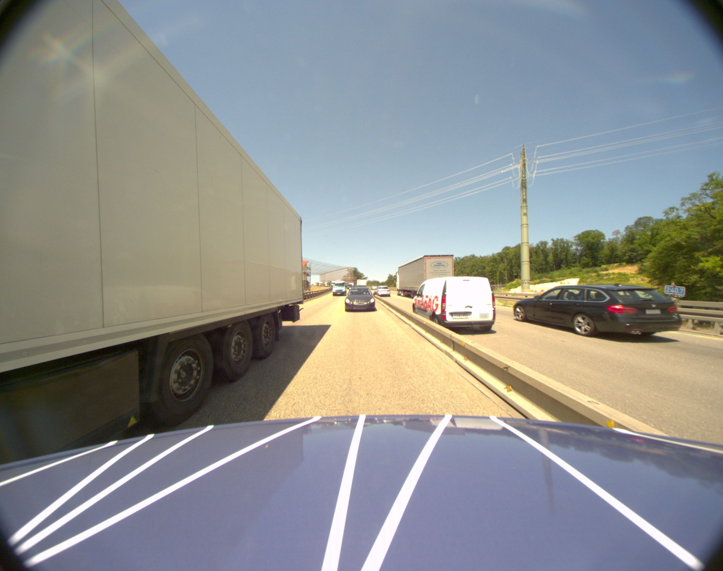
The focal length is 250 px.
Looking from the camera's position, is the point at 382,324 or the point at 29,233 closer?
the point at 29,233

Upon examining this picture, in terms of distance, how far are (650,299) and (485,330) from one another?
3.66 meters

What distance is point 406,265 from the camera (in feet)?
98.8

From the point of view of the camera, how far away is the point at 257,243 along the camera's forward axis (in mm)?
4968

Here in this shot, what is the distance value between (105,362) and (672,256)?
72.7 m

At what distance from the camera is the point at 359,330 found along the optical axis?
30.7ft

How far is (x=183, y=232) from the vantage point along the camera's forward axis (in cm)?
293

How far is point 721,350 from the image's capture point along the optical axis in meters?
4.85

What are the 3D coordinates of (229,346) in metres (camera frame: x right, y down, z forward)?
(-2.04, 0.89, 3.90)

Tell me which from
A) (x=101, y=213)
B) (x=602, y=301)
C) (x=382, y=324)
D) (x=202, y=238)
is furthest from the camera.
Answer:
(x=382, y=324)

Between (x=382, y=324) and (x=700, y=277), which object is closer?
(x=382, y=324)

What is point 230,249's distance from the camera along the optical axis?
3.97 metres

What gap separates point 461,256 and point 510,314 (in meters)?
15.5

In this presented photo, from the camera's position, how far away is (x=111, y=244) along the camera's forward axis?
2.07 metres

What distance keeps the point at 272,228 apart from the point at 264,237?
0.61m

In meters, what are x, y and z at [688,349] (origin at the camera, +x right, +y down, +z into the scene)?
(6.35, 1.19, 4.95)

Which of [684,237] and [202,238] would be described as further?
[684,237]

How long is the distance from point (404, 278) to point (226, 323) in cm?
2831

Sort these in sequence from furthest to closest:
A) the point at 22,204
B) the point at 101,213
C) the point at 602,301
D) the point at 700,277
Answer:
1. the point at 700,277
2. the point at 602,301
3. the point at 101,213
4. the point at 22,204

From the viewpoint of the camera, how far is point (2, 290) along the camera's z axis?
4.69 ft

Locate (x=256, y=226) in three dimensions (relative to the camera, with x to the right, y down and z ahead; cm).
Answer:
(-209, -121, 497)

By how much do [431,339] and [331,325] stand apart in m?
5.10

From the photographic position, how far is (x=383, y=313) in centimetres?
1468
